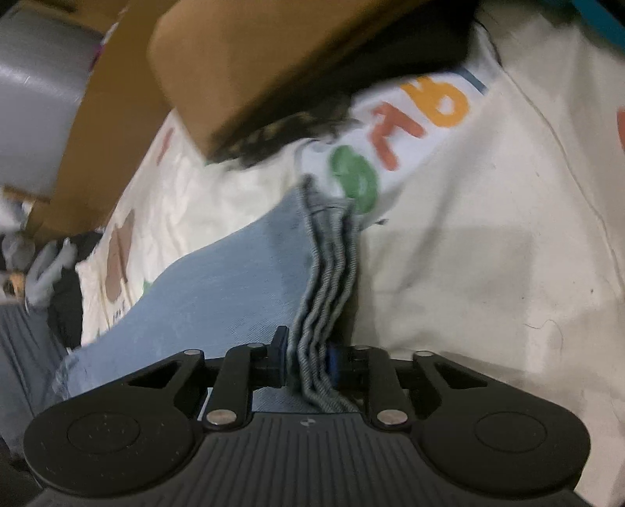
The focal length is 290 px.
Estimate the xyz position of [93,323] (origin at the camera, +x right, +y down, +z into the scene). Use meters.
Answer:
(-0.520, 0.151, 0.558)

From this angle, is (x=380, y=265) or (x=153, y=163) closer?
(x=380, y=265)

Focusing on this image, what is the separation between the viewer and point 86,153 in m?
0.536

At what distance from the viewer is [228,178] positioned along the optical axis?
228 millimetres

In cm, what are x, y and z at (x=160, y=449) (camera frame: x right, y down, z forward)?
(-2.8, 3.6, 4.2)

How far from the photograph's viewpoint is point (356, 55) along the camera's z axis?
0.139 metres

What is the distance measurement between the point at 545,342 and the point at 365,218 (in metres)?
0.105

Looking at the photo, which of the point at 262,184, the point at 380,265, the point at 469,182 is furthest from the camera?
the point at 262,184

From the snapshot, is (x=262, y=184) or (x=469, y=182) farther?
(x=262, y=184)

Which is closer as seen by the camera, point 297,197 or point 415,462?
point 415,462

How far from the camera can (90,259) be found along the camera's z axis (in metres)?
0.675

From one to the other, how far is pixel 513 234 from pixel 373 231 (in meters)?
0.068

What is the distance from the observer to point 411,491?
1.38 inches

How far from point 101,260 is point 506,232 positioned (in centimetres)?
77.2

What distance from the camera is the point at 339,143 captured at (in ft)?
0.531

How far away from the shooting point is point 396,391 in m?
0.067

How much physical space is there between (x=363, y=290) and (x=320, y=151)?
0.088m

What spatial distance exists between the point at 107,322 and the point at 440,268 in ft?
1.930

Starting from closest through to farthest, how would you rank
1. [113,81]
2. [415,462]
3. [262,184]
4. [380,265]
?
[415,462] → [380,265] → [262,184] → [113,81]

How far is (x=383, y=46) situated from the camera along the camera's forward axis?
0.429ft

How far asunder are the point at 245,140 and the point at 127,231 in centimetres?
39.7

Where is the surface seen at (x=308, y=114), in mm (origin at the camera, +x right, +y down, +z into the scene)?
(0, -92, 168)

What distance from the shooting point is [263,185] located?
19.8cm
